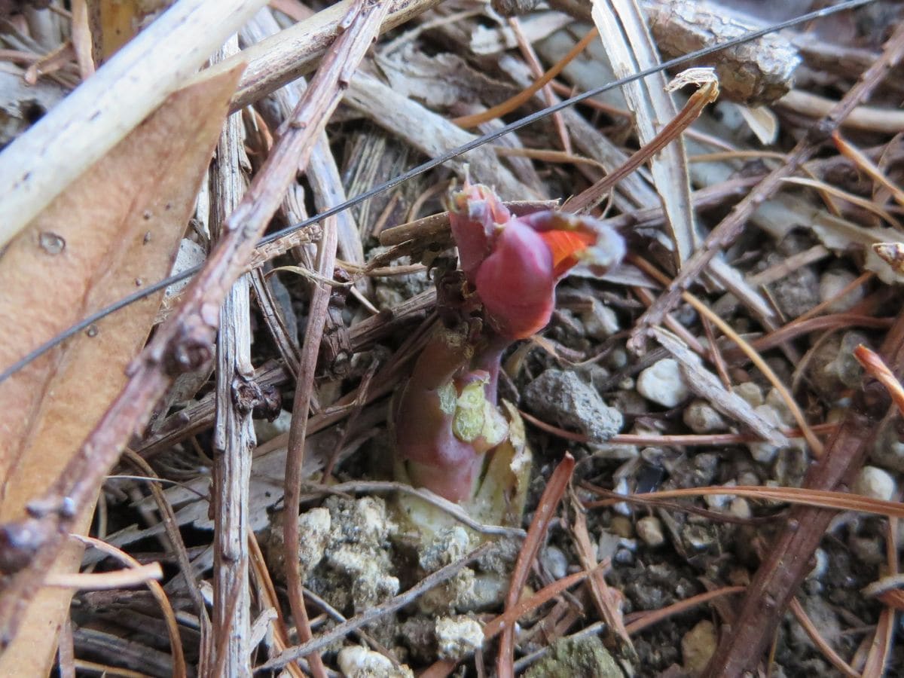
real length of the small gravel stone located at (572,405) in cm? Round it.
1 centimetre
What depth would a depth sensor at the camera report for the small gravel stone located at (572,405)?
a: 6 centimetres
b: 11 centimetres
b: 11 centimetres
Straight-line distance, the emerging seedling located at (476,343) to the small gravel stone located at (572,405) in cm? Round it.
2 centimetres
